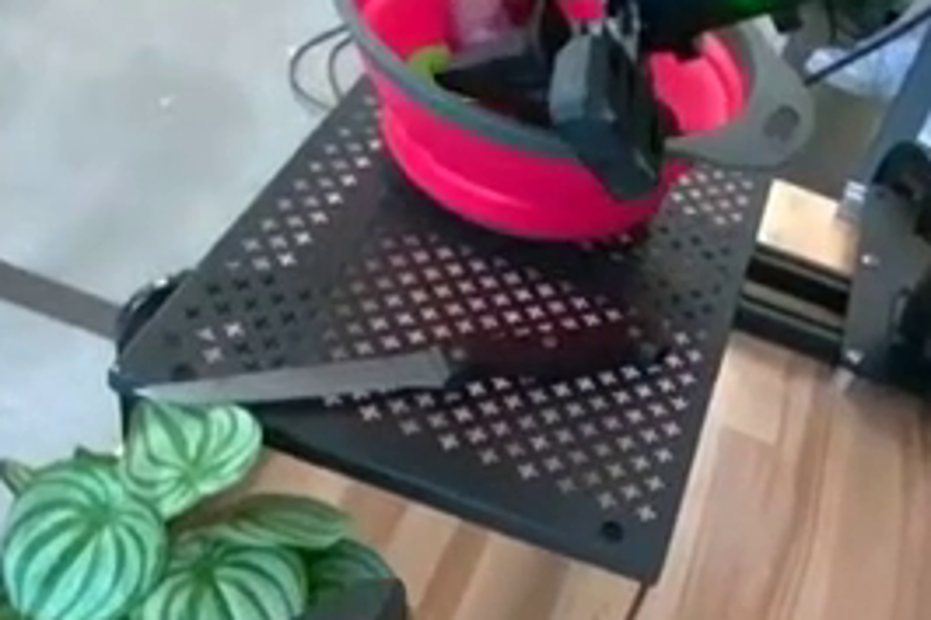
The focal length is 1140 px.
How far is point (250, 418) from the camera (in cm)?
40.4
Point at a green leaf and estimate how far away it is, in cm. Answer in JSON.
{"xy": [190, 450], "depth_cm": 39.6}
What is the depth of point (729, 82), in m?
0.533
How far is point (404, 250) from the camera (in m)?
0.494
